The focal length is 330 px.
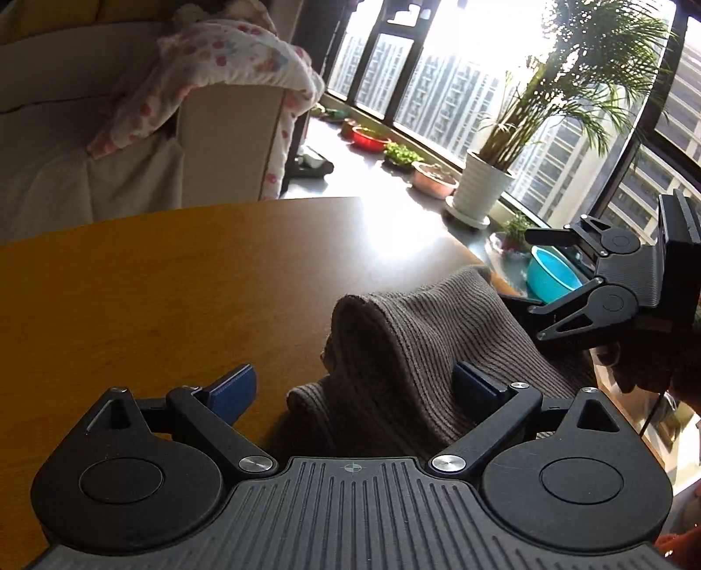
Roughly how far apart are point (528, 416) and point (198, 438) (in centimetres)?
9.1

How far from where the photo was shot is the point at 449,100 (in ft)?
7.382

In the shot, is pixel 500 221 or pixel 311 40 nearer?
pixel 311 40

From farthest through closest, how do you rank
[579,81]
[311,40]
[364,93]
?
[364,93]
[579,81]
[311,40]

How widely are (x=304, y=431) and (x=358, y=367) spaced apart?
0.198 feet

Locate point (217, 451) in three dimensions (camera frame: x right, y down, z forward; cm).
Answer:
(-3.1, 3.8, 6.5)

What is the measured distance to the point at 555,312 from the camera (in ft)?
0.641

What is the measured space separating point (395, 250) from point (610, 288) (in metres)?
0.215

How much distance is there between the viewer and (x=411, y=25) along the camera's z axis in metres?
2.205

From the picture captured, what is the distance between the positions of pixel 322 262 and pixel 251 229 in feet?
0.242

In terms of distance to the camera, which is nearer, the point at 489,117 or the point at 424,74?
the point at 489,117

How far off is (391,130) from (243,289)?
2.823 metres

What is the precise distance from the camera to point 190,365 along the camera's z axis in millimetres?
170

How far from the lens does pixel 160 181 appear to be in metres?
0.589

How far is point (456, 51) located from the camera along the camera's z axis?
6.623ft

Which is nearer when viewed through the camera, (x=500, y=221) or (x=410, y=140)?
(x=500, y=221)

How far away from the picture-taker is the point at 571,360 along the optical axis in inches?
7.13

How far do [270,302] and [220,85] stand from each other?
55.1 cm

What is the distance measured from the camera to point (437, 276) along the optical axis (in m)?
0.330

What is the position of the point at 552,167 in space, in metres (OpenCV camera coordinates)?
(1.302, -0.795, 1.730)

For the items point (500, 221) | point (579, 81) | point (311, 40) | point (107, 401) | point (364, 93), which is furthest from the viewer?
point (364, 93)

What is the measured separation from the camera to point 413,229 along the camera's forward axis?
395 millimetres

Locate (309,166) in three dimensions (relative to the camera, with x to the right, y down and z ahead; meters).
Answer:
(-0.232, -0.680, 1.718)
